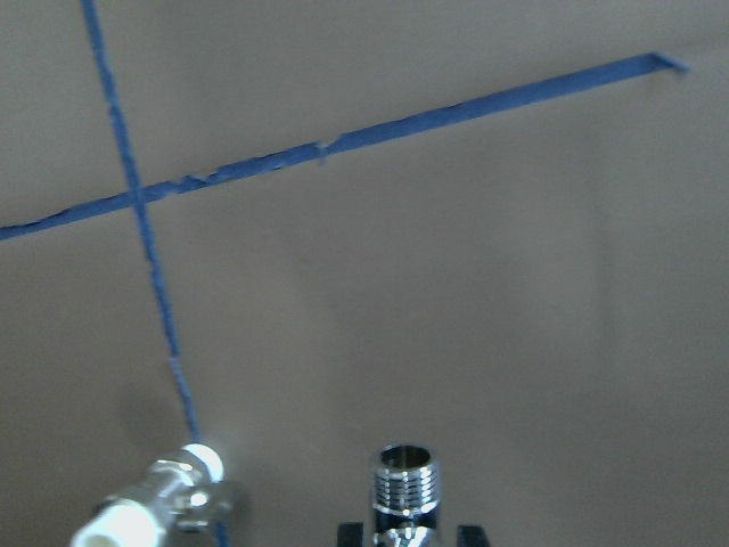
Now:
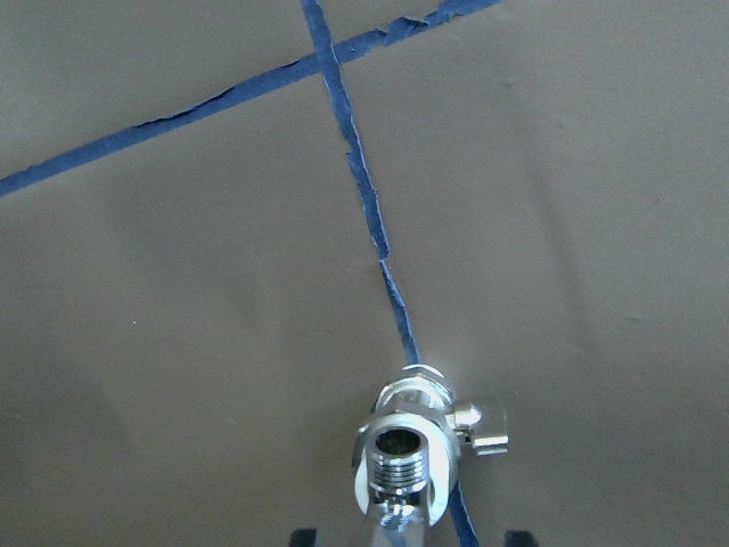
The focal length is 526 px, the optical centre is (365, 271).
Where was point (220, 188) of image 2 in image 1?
[55, 286]
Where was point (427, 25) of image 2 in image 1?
[209, 183]
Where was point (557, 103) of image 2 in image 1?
[300, 255]
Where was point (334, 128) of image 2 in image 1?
[140, 251]
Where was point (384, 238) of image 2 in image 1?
[174, 341]
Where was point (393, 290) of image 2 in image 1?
[180, 383]
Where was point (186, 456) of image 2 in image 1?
[24, 493]
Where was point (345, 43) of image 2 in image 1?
[149, 188]
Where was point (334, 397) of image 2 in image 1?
[134, 461]
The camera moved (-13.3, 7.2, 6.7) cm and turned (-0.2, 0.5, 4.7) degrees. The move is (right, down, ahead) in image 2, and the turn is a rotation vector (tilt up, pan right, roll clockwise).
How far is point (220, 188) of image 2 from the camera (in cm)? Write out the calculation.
Match in image 1: (55, 286)
Lens distortion: small
With the camera's turn undone = (55, 286) rotated by (0.2, -0.5, -4.7) degrees = (51, 310)
Shift in x = 51 - 220 = -169 px
Pixels from centre = 51 - 365 = -314 px
Depth = (focal length * move right - pixels from centre * move ahead) / shift = (526 * (-13.3) - (-314) * 6.7) / (-169) = (-6995.8 - (-2103.8)) / (-169) = -4892 / (-169) = 28.9 cm
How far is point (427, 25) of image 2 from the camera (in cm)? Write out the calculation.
Match in image 1: (209, 183)
Lens distortion: small
With the camera's turn undone = (209, 183) rotated by (0.2, -0.5, -4.7) degrees = (197, 194)
Shift in x = 197 - 427 = -230 px
Pixels from centre = 197 - 365 = -168 px
Depth = (focal length * move right - pixels from centre * move ahead) / shift = (526 * (-13.3) - (-168) * 6.7) / (-230) = (-6995.8 - (-1125.6)) / (-230) = -5870.2 / (-230) = 25.5 cm
